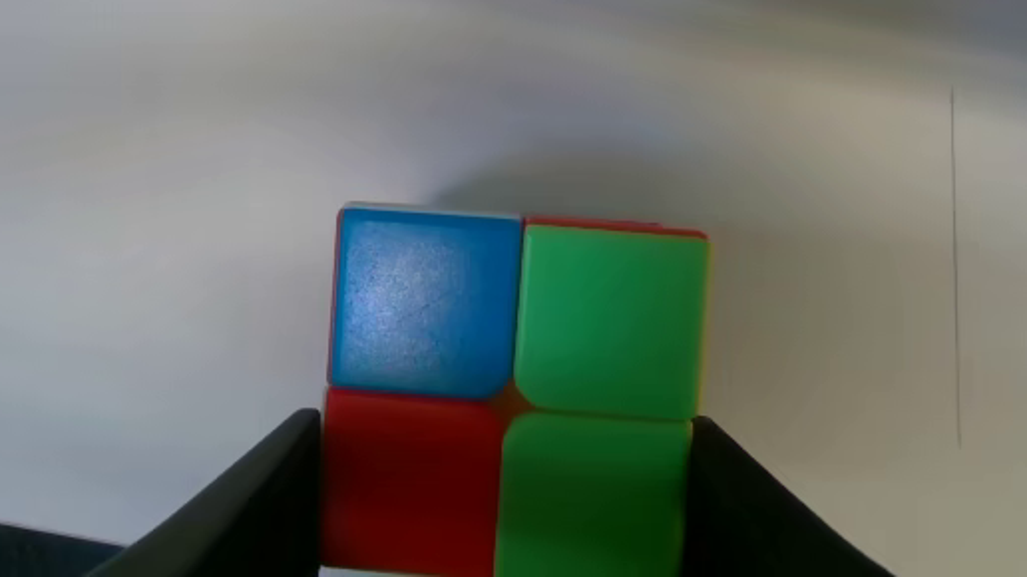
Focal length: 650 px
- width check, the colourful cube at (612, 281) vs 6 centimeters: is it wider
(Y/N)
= N
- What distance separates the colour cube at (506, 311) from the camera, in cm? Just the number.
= 9.0
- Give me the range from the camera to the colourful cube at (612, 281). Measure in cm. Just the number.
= 9.0
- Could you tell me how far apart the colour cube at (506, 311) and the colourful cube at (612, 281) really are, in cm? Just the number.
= 1.5
